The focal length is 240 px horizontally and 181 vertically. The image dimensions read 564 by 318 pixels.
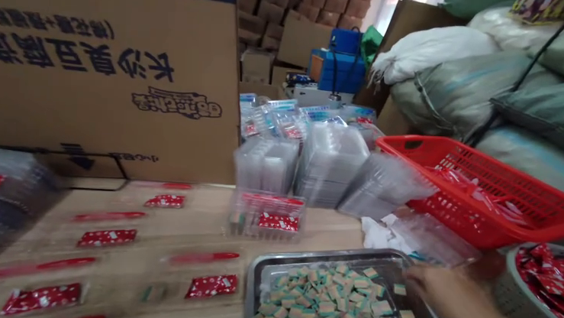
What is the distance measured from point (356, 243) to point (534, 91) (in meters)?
0.715

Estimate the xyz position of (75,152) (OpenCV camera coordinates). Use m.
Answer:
(-0.413, -0.014, 0.542)

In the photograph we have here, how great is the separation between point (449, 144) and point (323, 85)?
110.5 centimetres

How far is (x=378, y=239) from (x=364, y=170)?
0.193 meters

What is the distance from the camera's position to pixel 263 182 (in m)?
0.504

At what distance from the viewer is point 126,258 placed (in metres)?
0.409

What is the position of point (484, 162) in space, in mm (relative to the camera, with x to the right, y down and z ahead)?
(610, 11, 670)

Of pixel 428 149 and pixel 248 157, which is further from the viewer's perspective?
pixel 428 149

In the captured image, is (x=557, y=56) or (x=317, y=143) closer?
(x=317, y=143)

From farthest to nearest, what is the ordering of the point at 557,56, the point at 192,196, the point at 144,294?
the point at 557,56 → the point at 192,196 → the point at 144,294

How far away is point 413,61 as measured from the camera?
1.016 metres

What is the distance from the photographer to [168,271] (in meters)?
0.381

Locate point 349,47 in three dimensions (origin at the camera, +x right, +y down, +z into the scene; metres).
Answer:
(0.421, -0.894, 1.543)

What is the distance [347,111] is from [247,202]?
2.147 ft

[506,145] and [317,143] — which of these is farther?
[506,145]

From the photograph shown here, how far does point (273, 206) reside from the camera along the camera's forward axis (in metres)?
0.473

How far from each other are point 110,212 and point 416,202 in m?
0.670

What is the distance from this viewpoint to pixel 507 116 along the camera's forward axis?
2.204 feet

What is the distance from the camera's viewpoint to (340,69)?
1.553m

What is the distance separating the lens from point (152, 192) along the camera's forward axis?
570 millimetres

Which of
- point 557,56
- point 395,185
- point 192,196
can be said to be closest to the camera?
point 395,185

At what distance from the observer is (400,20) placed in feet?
3.808

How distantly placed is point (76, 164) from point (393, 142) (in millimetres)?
769
